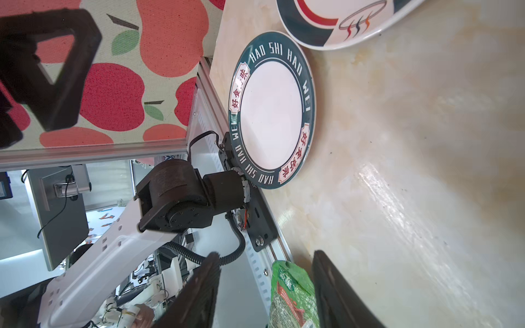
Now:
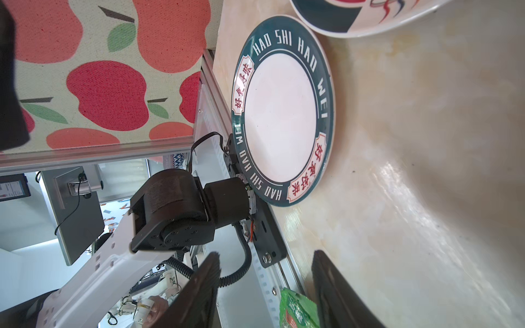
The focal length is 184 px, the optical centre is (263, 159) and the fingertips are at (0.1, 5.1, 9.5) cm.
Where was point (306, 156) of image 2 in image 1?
[294, 143]
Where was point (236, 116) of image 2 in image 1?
[233, 115]
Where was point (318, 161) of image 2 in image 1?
[304, 146]
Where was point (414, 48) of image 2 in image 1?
[368, 59]
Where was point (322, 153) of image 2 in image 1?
[306, 139]
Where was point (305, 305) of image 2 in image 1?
[294, 272]
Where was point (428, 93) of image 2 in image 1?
[379, 90]
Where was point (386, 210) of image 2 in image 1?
[354, 179]
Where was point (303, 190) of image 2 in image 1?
[292, 171]
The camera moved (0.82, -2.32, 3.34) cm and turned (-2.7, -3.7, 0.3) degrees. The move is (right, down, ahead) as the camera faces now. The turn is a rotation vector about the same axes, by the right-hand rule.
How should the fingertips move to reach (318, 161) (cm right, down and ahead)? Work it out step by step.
In image 1: (304, 146)
Lens distortion: small
With the camera's turn undone = (304, 146) rotated by (2.7, 3.7, -0.3) degrees = (317, 137)
Shift in y = 137 - 161 = -24 px
Pixels from centre = 137 - 159 = -22 px
Depth = (focal length * move down - pixels from centre * move ahead) / shift = (184 * (-2.32) - (-22) * 3.34) / (-24) = (-426.88 - (-73.48)) / (-24) = -353.4 / (-24) = 14.7 cm
Right of the camera = (x - centre x) * depth / focal length = (318 - 263) * 14.7 / 184 = 4.4 cm
Down from the camera = (y - centre y) * depth / focal length = (161 - 159) * 14.7 / 184 = 0.2 cm
Offset = (right, down, depth) - fingertips = (4.4, 0.2, 14.7) - (0.1, 5.1, 9.5) = (4.3, -4.9, 5.2) cm
Is that point where the fingertips would close? no
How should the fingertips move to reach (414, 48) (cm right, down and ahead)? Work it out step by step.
In image 1: (368, 59)
Lens distortion: small
With the camera's turn undone = (368, 59) rotated by (2.7, 3.7, -0.3) degrees = (387, 42)
Shift in x = 387 - 414 = -27 px
Pixels from centre = 387 - 263 = 124 px
Depth = (focal length * move right - pixels from centre * move ahead) / shift = (184 * 0.82 - 124 * 3.34) / (-27) = (150.88 - 414.16) / (-27) = -263.28 / (-27) = 9.8 cm
Right of the camera: about 8.0 cm
Down from the camera: about -5.5 cm
Offset = (right, down, depth) - fingertips = (8.0, -5.5, 9.8) - (0.1, 5.1, 9.5) = (7.9, -10.6, 0.3) cm
Is that point where the fingertips would close? no
